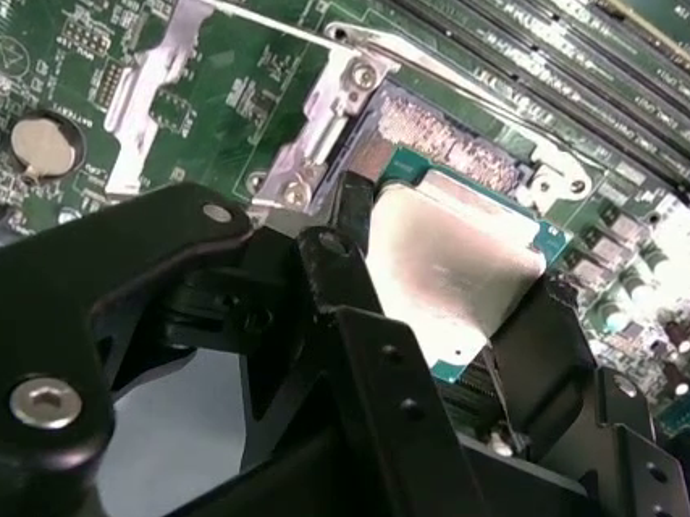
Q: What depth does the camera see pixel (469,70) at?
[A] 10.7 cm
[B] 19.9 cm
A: [B]
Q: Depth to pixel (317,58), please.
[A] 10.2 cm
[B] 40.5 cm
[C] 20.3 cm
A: [C]
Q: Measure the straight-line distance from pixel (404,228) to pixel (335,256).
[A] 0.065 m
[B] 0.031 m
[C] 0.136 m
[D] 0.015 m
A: [B]
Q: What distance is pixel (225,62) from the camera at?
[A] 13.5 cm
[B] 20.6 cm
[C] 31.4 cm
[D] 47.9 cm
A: [B]
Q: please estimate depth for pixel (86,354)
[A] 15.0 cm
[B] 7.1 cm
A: [B]
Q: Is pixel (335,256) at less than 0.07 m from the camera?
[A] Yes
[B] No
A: [B]
